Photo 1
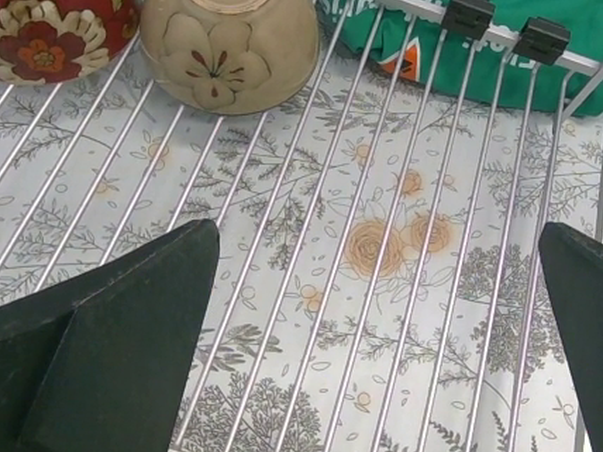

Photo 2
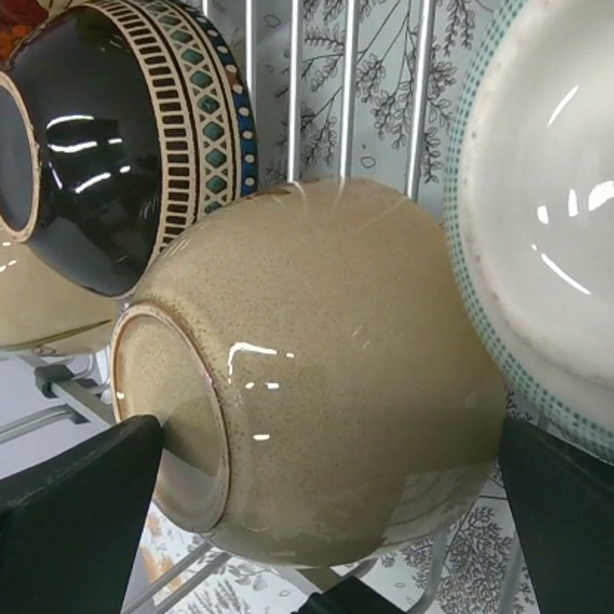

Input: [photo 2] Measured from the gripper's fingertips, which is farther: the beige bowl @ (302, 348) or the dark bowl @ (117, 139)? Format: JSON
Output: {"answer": "dark bowl"}
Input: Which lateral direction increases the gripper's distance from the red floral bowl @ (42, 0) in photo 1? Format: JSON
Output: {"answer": "right"}
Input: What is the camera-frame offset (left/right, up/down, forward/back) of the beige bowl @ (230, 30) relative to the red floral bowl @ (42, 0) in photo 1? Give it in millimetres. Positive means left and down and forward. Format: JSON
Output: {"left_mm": -95, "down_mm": 13, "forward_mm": 13}
